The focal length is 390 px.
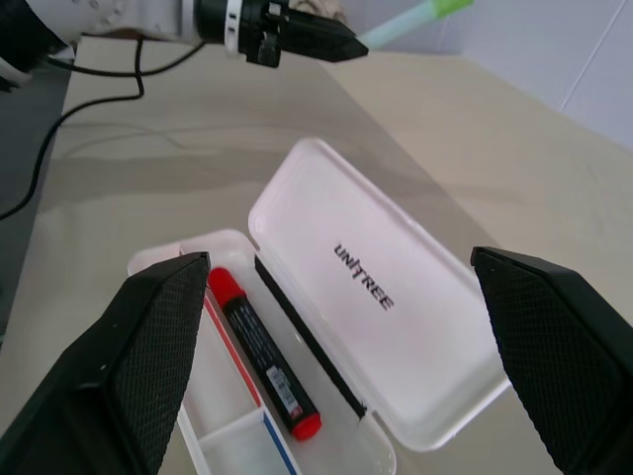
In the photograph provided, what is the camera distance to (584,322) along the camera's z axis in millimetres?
64

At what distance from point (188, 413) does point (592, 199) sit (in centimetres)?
50.0

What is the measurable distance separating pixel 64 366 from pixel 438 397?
0.19 m

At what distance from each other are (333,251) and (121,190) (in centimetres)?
21.0

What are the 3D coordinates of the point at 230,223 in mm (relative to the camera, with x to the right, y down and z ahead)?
(-67, -12, 337)

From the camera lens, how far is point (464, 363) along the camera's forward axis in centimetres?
19.5

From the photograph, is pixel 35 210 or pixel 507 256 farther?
pixel 35 210

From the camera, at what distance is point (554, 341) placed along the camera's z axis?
0.228 ft

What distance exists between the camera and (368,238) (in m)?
0.24

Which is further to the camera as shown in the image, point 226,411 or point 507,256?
point 226,411

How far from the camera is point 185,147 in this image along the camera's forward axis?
40.9 cm

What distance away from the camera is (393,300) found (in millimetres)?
225

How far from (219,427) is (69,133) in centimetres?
34.0

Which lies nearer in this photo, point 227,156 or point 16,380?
point 16,380

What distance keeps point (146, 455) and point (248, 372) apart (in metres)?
0.18

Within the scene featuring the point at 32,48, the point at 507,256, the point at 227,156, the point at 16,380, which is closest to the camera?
the point at 507,256

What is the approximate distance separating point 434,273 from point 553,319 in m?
0.14

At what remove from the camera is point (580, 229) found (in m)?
0.41

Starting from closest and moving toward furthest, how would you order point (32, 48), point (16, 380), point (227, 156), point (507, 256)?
point (507, 256), point (16, 380), point (32, 48), point (227, 156)

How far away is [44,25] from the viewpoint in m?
0.27

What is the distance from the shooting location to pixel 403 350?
0.712 feet

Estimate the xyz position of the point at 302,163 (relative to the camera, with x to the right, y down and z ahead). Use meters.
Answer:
(-0.005, -0.053, 0.280)

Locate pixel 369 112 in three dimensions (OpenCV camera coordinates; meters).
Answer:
(0.085, -0.177, 0.549)
